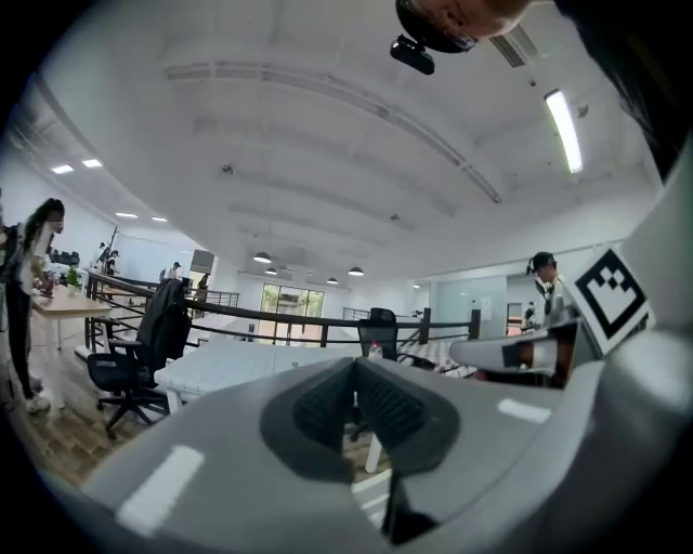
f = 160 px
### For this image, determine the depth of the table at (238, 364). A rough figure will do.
0.8 metres

